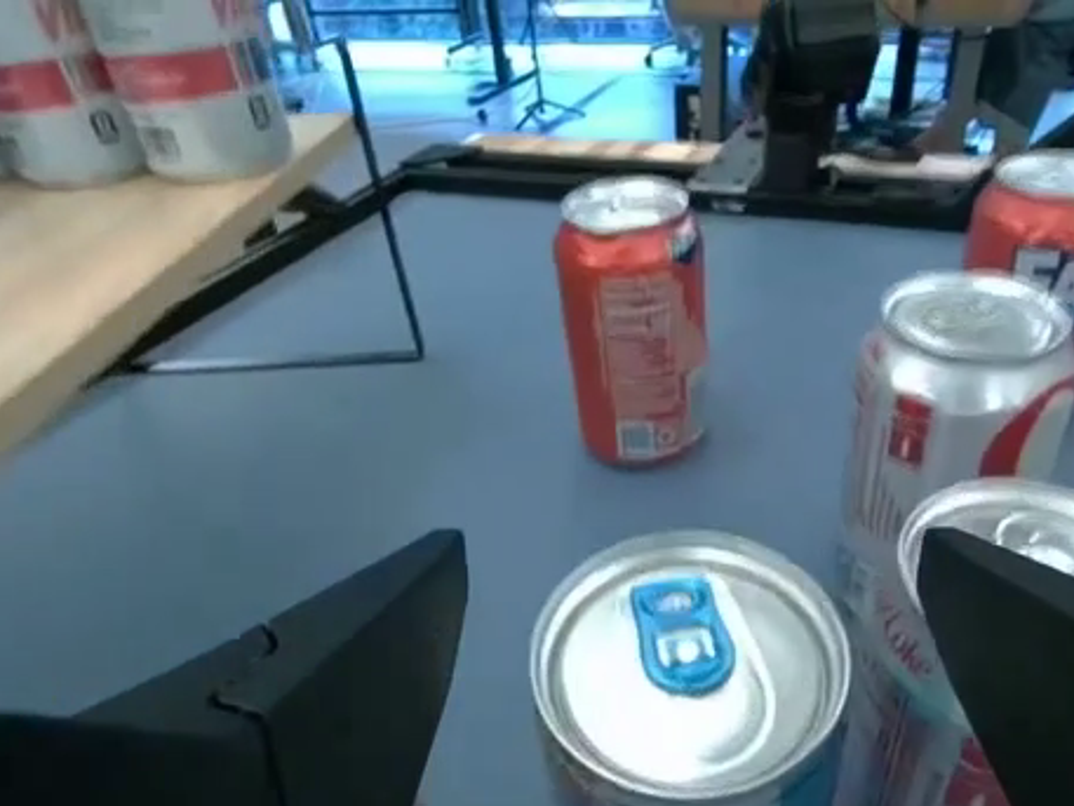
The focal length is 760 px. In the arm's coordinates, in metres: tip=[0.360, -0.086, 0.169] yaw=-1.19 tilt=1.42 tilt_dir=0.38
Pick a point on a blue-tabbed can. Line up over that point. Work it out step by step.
Blue-tabbed can: pixel (687, 682)
Where the gripper would land: (690, 676)
Error right in the image ≈ -0.001 m
Error up in the image ≈ 0.000 m
Image right, in the arm's axes = (cos(yaw), sin(yaw)) = (cos(-1.19), sin(-1.19)) = (0.372, -0.928)
Image up, in the arm's axes = (-sin(yaw), cos(yaw)) = (0.928, 0.372)
Move = error right × image right + error up × image up = -0.001 × (0.372, -0.928) + 0.000 × (0.928, 0.372) = (0.000, 0.001) m
New position = tip + move = (0.360, -0.086) + (0.000, 0.001) = (0.360, -0.085) m
Length of the move = √(0.000² + 0.001²) = 0.001 m
Already lined up (within 0.02 m)? 0.001 < 0.02, so yes
